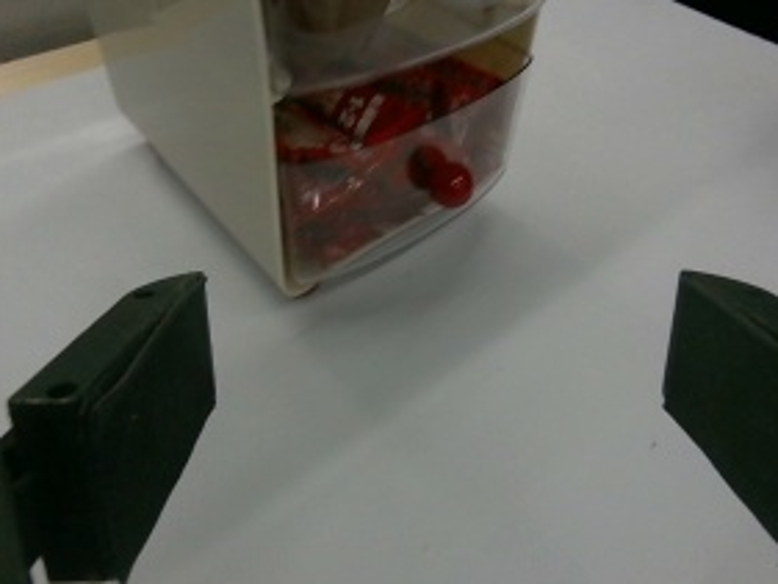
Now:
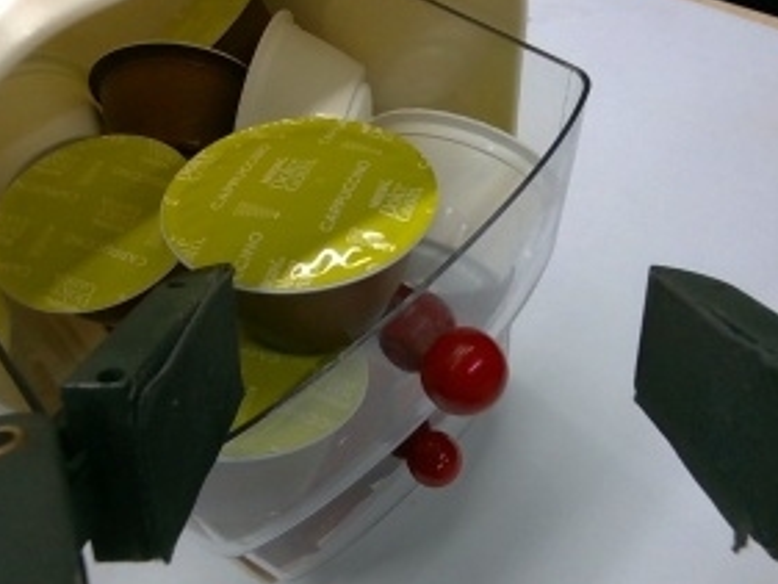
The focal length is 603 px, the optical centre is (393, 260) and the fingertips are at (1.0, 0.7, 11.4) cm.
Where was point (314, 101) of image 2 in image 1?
out of view
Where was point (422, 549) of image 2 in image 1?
[414, 307]
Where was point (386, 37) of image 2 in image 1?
out of view
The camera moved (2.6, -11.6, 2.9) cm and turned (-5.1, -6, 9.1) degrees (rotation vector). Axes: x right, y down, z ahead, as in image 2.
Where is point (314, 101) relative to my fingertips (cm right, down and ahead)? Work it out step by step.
In image 1: out of view, so can't triangulate
Depth: about 17.0 cm
Right of the camera = (x - centre x) * depth / focal length = (314 - 393) * 17.0 / 603 = -2.2 cm
Down from the camera = (y - centre y) * depth / focal length = (101 - 260) * 17.0 / 603 = -4.5 cm
Offset = (right, down, depth) - fingertips = (-2.2, -4.5, 17.0) - (1.0, 0.7, 11.4) = (-3.2, -5.2, 5.6) cm
Between the fingers? no
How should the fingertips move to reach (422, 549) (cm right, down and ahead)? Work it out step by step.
In image 1: (414, 307)
Lens distortion: small
Corrected for the turn = (414, 307) rotated by (5.1, 6, -9.1) degrees = (480, 245)
Shift in y = 245 - 549 = -304 px
Pixels from centre = 245 - 260 = -15 px
Depth = (focal length * move down - pixels from centre * move ahead) / shift = (603 * (-11.6) - (-15) * 2.9) / (-304) = (-6994.8 - (-43.5)) / (-304) = -6951.3 / (-304) = 22.9 cm
Right of the camera = (x - centre x) * depth / focal length = (422 - 393) * 22.9 / 603 = 1.1 cm
Down from the camera = (y - centre y) * depth / focal length = (549 - 260) * 22.9 / 603 = 11.0 cm
Offset = (right, down, depth) - fingertips = (1.1, 11.0, 22.9) - (1.0, 0.7, 11.4) = (0.1, 10.3, 11.5) cm
Between the fingers? no
